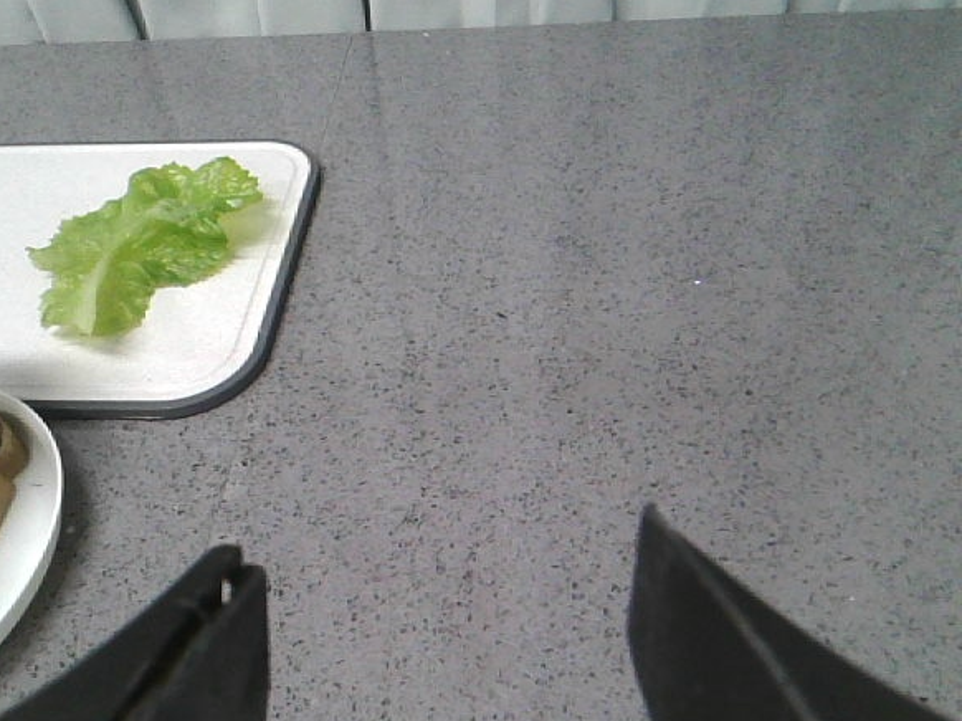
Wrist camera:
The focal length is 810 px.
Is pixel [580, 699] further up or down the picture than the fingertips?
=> down
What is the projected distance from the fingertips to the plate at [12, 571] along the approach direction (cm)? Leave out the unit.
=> 17.9
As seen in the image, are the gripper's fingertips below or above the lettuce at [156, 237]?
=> below
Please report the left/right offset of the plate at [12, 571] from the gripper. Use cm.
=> 16.9 left
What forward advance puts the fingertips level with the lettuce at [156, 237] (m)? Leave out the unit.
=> 0.352
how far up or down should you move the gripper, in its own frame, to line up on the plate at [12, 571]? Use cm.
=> 11.7 down
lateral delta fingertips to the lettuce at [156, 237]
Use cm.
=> 15.6 left
